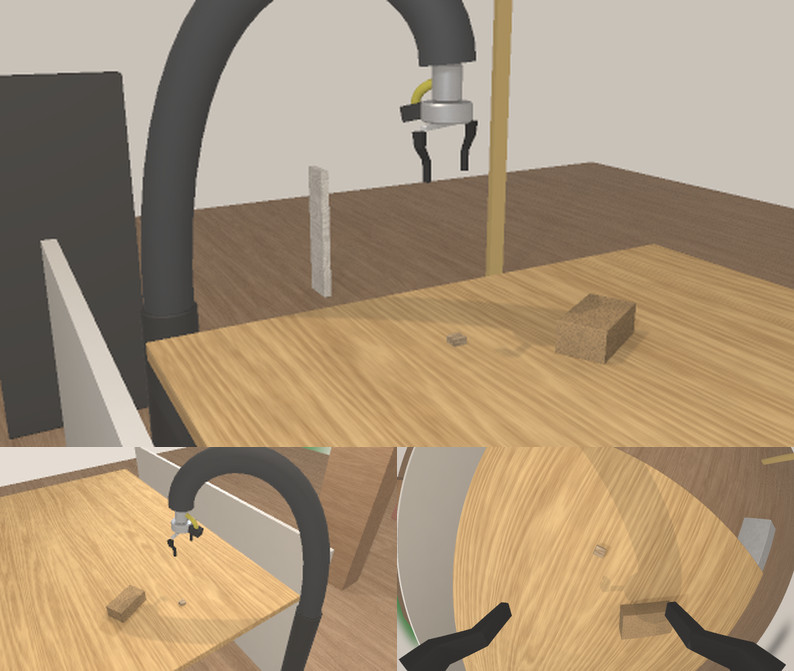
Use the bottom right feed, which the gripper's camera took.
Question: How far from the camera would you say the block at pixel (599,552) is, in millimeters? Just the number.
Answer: 322

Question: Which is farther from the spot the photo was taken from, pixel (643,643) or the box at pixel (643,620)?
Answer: pixel (643,643)

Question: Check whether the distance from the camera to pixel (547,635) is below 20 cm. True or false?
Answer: False.

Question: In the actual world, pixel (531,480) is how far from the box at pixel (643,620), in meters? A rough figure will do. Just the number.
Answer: 0.41

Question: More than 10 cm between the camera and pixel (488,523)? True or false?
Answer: True.

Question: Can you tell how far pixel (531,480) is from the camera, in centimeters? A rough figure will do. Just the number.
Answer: 29

